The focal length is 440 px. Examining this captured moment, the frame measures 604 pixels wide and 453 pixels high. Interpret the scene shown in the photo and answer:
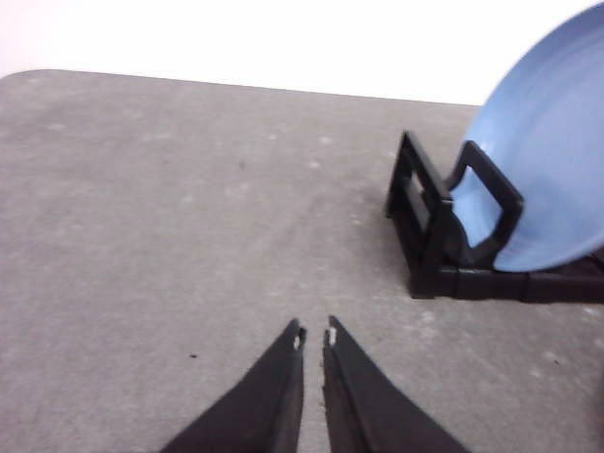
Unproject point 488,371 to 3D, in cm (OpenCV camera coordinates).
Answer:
(11.1, 8.7, 26.3)

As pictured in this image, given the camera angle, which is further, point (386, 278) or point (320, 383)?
point (386, 278)

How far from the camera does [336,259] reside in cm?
34.4

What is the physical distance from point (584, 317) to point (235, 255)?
0.255m

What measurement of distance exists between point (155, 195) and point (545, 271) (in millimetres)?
322

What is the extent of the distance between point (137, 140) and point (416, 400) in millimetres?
404

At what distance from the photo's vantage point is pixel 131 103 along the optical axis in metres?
0.593

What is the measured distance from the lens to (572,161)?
313mm

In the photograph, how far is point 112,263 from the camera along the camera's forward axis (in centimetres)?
31.9

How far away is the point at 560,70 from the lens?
1.146 ft

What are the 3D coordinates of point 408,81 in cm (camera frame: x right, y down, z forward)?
(16.9, -23.1, 70.2)

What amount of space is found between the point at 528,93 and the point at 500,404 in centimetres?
26.1

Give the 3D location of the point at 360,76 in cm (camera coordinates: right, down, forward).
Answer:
(9.2, -23.7, 69.8)

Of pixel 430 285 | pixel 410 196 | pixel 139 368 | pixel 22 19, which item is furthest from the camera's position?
pixel 22 19

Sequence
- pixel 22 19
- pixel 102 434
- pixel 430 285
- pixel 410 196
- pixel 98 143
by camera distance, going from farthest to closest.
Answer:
pixel 22 19, pixel 98 143, pixel 410 196, pixel 430 285, pixel 102 434

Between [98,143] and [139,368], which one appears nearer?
[139,368]

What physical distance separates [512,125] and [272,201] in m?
0.222

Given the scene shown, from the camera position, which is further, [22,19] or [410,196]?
[22,19]

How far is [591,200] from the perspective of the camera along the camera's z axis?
0.282m

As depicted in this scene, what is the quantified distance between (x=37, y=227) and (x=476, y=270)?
32.8 centimetres

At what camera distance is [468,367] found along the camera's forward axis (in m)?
0.264

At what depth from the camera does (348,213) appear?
403 millimetres

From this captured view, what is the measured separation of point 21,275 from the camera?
302 mm
